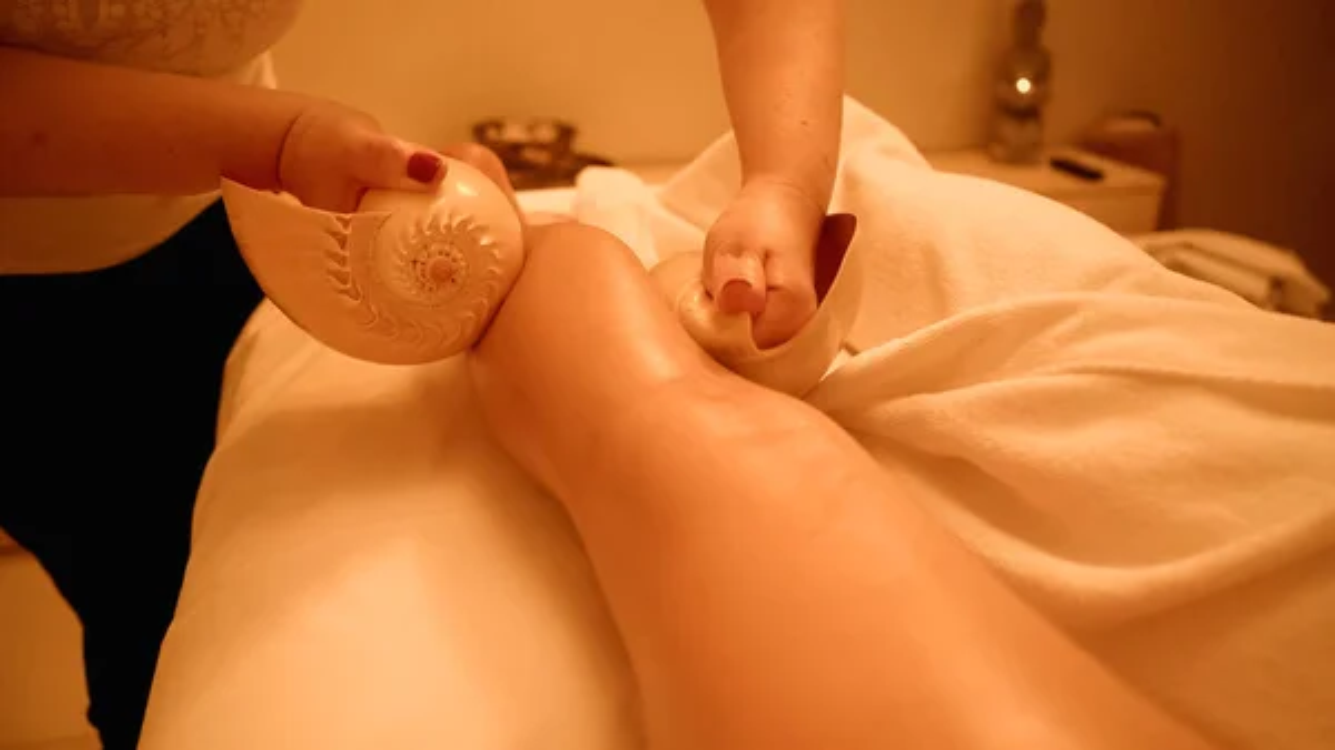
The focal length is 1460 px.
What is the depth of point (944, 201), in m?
0.98
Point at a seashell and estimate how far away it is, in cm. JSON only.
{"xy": [386, 265], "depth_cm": 81.1}
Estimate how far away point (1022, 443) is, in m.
0.73
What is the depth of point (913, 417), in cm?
75.9
